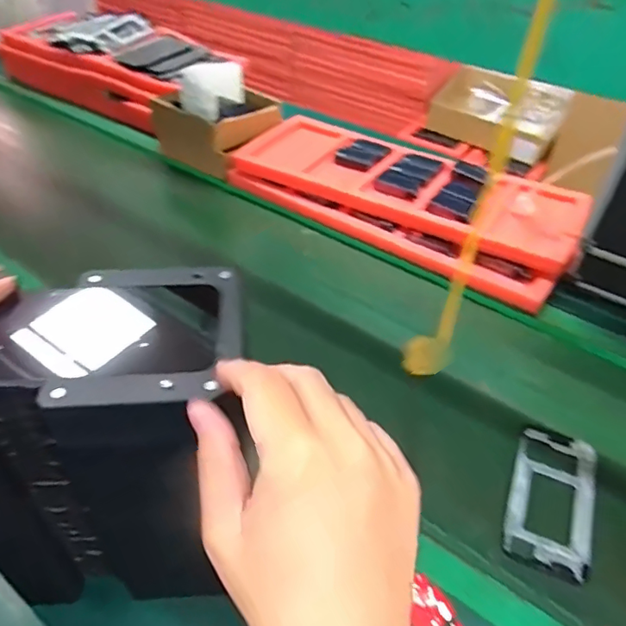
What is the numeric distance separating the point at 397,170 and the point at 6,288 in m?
0.712

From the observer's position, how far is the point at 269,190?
0.908m

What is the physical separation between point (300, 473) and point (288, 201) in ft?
2.431

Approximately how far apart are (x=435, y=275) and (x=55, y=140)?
2.695ft

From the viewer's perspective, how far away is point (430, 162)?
0.965m

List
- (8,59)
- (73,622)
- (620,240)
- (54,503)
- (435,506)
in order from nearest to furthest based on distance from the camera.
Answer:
1. (54,503)
2. (73,622)
3. (435,506)
4. (620,240)
5. (8,59)

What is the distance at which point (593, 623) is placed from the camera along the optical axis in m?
0.457

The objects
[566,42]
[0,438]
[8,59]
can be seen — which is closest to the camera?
[566,42]

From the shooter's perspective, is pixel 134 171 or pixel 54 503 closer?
pixel 54 503

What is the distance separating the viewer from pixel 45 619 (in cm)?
43.6

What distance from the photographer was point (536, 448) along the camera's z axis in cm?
58.3

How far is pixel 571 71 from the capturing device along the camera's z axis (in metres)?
0.230

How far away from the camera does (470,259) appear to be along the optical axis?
782mm

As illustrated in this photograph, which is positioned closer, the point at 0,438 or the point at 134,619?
the point at 0,438

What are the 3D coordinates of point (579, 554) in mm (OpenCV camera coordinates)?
(246, 222, 495)

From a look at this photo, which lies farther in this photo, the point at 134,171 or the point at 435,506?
the point at 134,171

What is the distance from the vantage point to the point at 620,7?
0.210 metres

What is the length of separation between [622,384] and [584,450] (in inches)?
5.50

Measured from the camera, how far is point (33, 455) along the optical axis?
13.02 inches

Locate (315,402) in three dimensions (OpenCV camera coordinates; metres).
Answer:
(0.001, 0.037, 0.225)

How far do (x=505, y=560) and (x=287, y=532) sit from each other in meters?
0.363

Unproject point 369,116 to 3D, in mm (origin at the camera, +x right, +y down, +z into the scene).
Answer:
(231, -802, 2200)

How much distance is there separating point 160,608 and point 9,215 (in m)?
0.926
